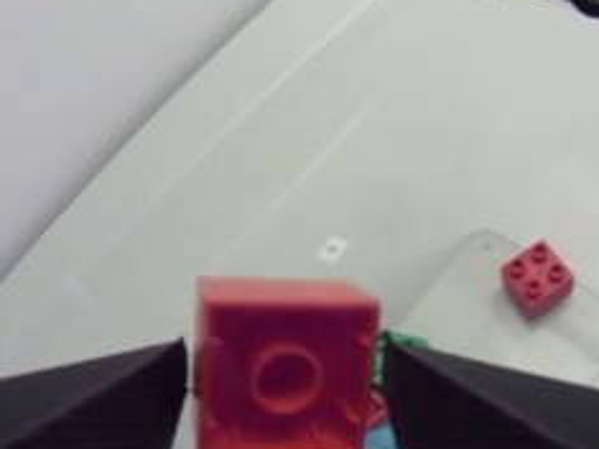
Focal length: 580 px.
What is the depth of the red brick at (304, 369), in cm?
10.4
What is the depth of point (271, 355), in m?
0.098
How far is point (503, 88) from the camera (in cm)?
41.1
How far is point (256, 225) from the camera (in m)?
0.427
